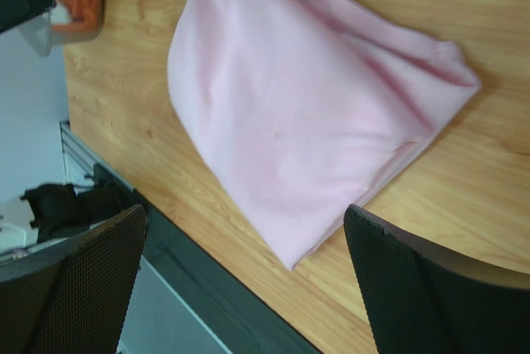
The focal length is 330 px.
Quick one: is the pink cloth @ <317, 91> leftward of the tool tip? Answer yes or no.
No.
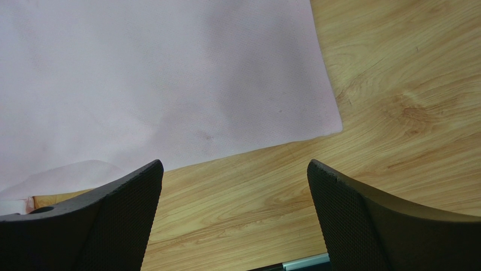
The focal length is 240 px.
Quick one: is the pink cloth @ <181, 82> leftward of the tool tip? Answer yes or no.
Yes.
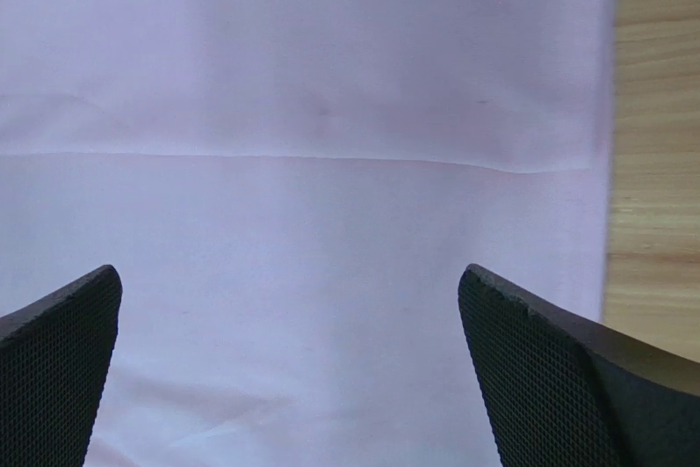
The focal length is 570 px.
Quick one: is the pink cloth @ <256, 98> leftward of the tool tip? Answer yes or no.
Yes.
